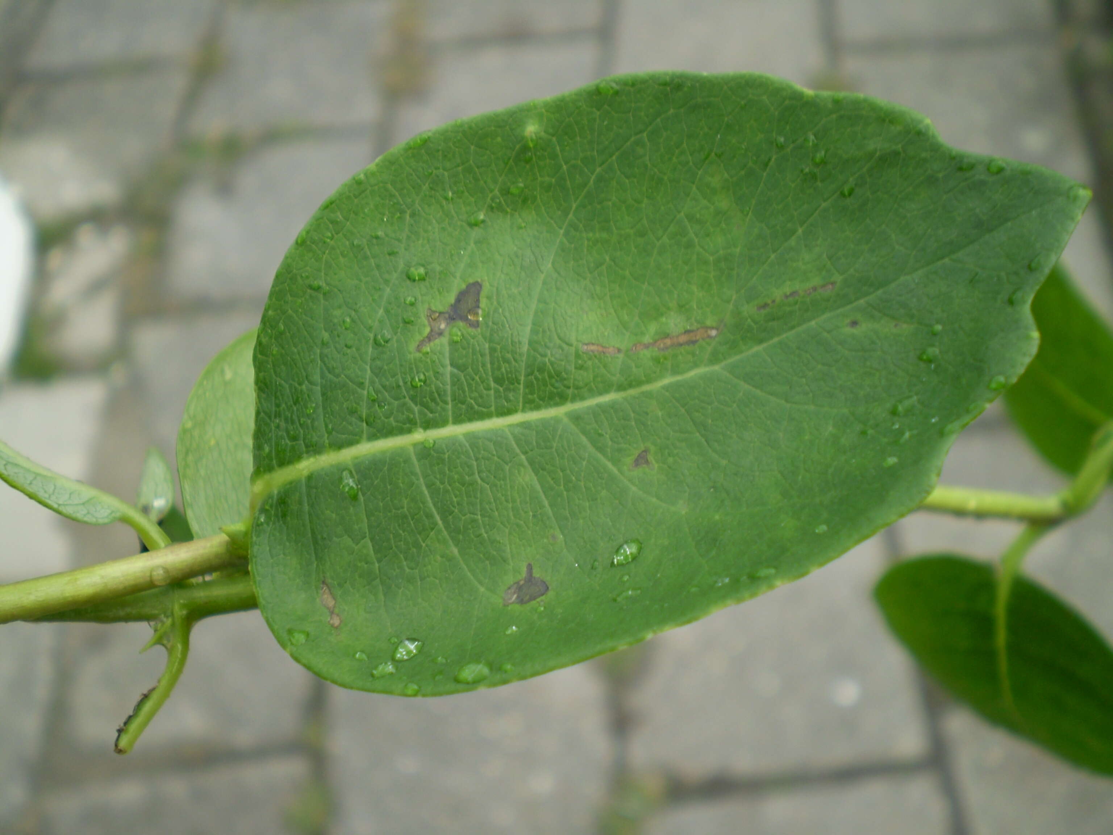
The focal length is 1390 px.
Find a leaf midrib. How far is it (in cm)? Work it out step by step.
Position in the image: (545, 413)
Edge pixels: (256, 497), (1041, 207)
Apparent size = sqrt((1041 - 256)^2 + (497 - 207)^2) = 837 px
True size: about 8.2 cm
Depth = focal length * true size / apparent size = 1390 * 8.2 / 837 = 13.6 cm
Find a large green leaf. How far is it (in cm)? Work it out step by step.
Position in the image: (624, 368)
Edge pixels: (257, 528), (1065, 181)
Apparent size = sqrt((1065 - 257)^2 + (528 - 181)^2) = 879 px
True size: about 8.3 cm
Depth = focal length * true size / apparent size = 1390 * 8.3 / 879 = 13.1 cm
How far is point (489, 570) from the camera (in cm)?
13.1
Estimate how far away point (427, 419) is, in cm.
13.7
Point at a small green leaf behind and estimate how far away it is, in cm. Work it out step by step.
Position in the image: (218, 441)
Edge pixels: (205, 535), (238, 336)
Apparent size = sqrt((238 - 205)^2 + (535 - 336)^2) = 202 px
True size: about 2.3 cm
Depth = focal length * true size / apparent size = 1390 * 2.3 / 202 = 15.8 cm
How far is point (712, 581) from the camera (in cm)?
12.2
